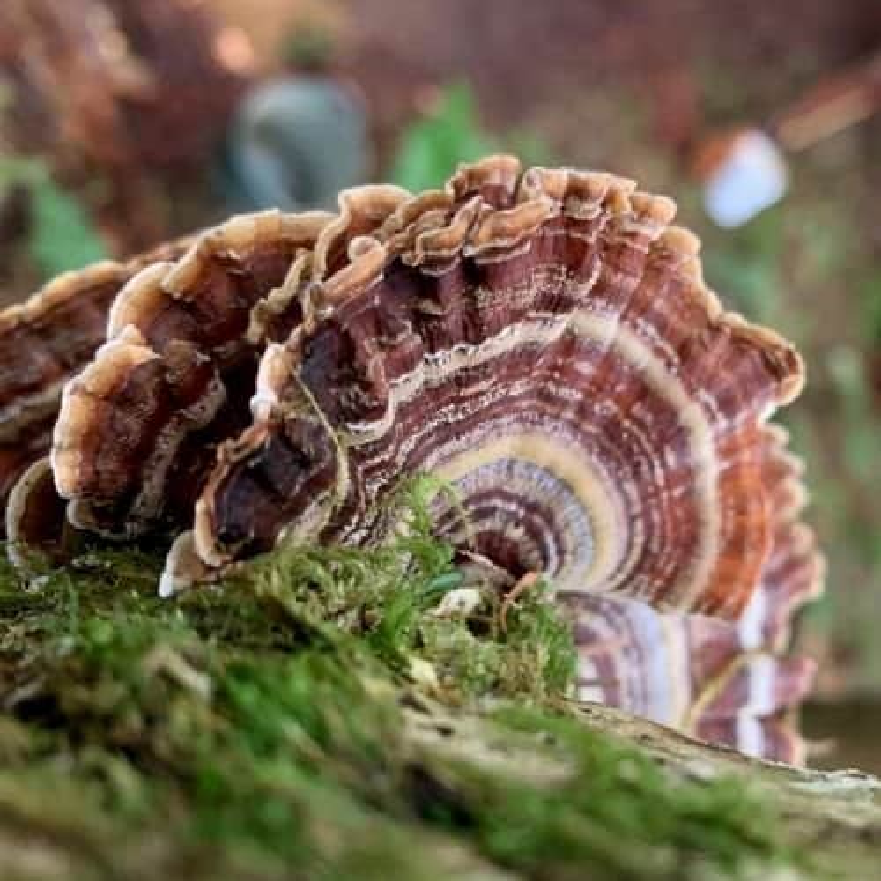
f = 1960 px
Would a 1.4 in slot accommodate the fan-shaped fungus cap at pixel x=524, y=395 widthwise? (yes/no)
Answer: No.
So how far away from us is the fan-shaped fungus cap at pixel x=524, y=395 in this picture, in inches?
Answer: About 7.3 in.
